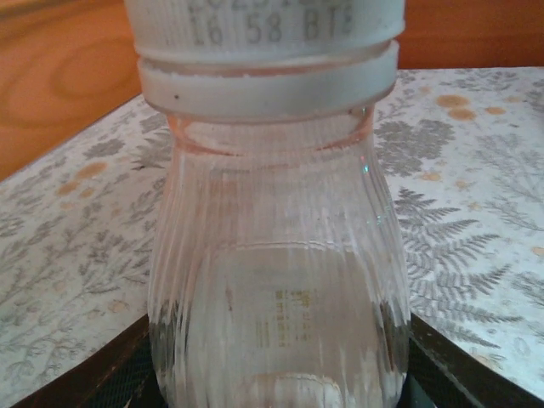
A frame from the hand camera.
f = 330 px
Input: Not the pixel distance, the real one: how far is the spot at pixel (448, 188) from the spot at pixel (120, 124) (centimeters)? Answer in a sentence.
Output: distance from the spot at pixel (448, 188) to the spot at pixel (120, 124) is roughly 49.8 centimeters
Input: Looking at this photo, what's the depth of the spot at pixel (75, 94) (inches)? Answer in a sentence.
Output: The spot at pixel (75, 94) sits 23.1 inches from the camera.
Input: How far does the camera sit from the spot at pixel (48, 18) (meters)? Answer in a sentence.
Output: The distance from the camera to the spot at pixel (48, 18) is 0.525 meters.
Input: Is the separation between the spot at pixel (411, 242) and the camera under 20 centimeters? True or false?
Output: false
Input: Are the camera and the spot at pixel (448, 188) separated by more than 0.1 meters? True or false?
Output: true
